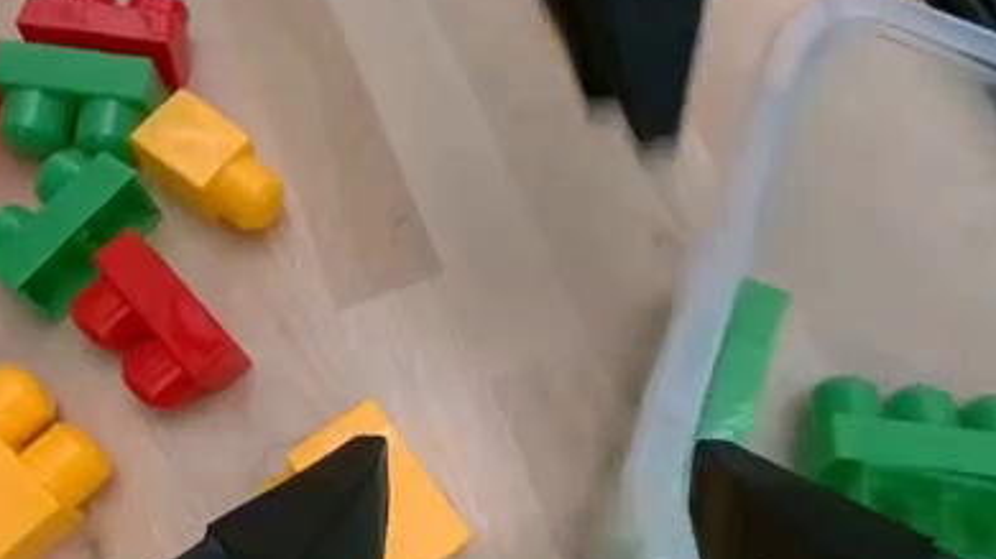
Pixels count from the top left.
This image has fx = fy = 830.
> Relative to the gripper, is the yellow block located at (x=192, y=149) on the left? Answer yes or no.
yes
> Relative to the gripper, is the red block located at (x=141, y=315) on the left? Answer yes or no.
yes
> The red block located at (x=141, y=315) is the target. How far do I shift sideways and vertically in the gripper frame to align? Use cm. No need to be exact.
left by 13 cm, then down by 5 cm
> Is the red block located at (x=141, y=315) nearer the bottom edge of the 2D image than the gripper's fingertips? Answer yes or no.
no
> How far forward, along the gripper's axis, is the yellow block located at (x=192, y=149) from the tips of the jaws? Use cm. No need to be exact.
23 cm
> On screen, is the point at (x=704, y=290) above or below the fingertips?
above
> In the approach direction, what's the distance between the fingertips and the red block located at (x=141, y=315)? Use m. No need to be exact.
0.19 m
